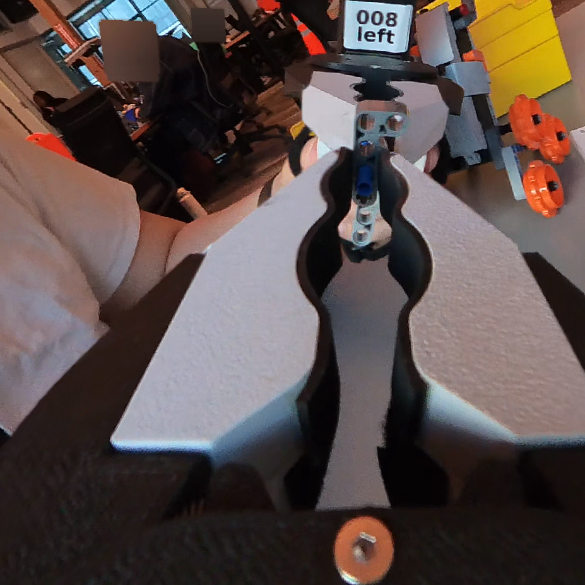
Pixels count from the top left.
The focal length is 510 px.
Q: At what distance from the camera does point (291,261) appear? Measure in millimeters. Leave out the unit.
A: 95
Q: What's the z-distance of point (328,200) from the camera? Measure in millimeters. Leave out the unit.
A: 109
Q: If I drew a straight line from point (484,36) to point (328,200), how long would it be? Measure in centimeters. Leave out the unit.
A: 41.2
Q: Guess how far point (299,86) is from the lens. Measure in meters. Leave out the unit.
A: 0.215
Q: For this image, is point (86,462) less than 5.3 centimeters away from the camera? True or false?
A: false
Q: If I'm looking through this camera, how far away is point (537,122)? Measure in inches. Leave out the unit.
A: 12.4
